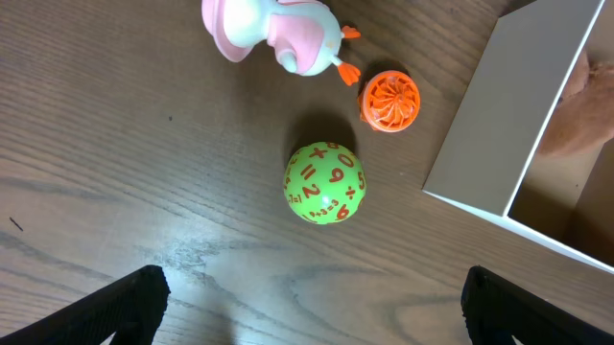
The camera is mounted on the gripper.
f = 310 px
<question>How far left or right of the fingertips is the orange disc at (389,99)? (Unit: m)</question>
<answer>Estimate: 0.068 meters to the right.</answer>
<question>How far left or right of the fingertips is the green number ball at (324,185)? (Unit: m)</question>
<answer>Estimate: 0.012 meters to the right.</answer>
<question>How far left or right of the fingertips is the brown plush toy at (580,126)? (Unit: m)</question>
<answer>Estimate: 0.211 meters to the right.</answer>
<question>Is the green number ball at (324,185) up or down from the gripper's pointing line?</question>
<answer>Go down.</answer>
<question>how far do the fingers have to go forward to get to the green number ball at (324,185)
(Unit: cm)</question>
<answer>Estimated 12.4 centimeters.</answer>
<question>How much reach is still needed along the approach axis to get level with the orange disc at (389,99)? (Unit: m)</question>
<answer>Something like 0.192 meters.</answer>
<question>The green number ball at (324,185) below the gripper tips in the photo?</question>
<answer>No.</answer>
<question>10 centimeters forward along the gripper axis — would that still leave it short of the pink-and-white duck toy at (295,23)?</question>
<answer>Yes.</answer>
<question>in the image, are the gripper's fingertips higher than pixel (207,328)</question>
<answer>Yes.</answer>
